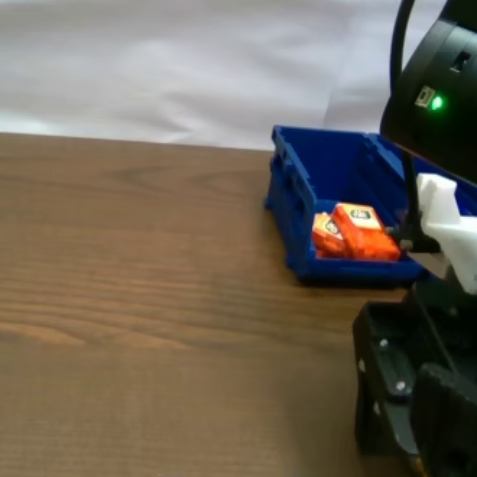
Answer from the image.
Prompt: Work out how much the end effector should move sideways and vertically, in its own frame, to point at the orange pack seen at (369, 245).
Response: Right by 13.9 centimetres; down by 11.3 centimetres.

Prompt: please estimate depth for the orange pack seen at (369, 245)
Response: Roughly 37.6 centimetres.

